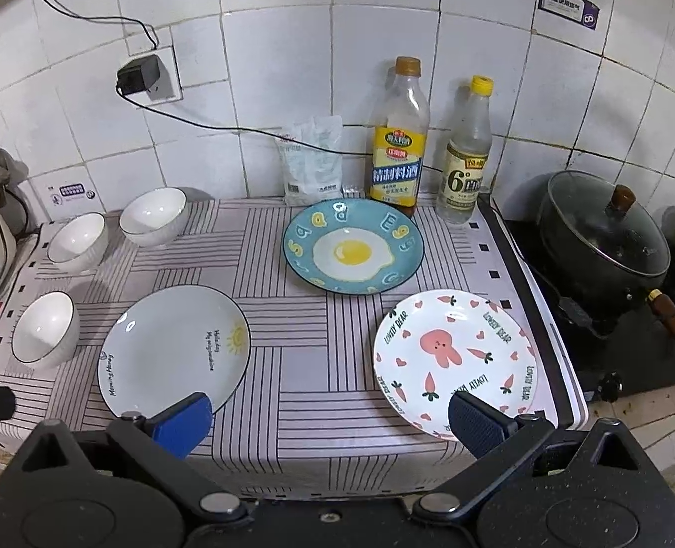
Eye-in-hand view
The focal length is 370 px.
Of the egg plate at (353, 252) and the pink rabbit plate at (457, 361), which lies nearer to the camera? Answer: pink rabbit plate
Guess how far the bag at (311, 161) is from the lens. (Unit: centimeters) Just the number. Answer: 54.3
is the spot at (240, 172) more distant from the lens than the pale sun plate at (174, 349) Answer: yes
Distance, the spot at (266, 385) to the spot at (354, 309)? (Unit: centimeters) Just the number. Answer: 14.4
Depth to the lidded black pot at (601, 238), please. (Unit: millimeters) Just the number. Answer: 462
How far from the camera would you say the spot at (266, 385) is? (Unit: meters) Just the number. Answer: 0.404
